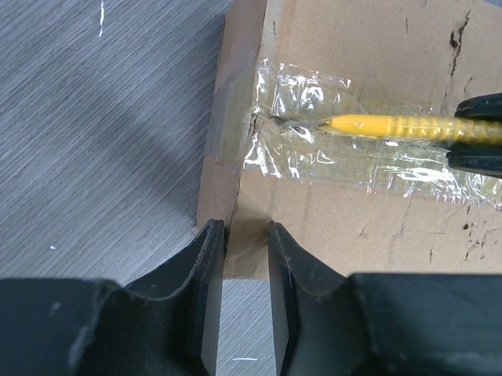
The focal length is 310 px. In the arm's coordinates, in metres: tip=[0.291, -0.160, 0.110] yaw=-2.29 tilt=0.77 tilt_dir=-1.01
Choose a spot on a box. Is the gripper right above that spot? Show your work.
Box: at (380, 207)
Spot straight below the gripper: (244, 227)
Offset right in the image ≈ 0.077 m
Offset up in the image ≈ 0.005 m
Image right, in the arm's axes = (cos(yaw), sin(yaw)) = (cos(-2.29), sin(-2.29)) = (-0.659, -0.752)
Image up, in the arm's axes = (-sin(yaw), cos(yaw)) = (0.752, -0.659)
Move = offset right × image right + offset up × image up = 0.077 × (-0.659, -0.752) + 0.005 × (0.752, -0.659) = (-0.047, -0.061) m
Goal = tip + move = (0.291, -0.160) + (-0.047, -0.061) = (0.244, -0.221) m
Length of the move = √((-0.047)² + (-0.061)²) = 0.077 m
Lined up (within 0.02 m)? 0.077 ≥ 0.02, so no
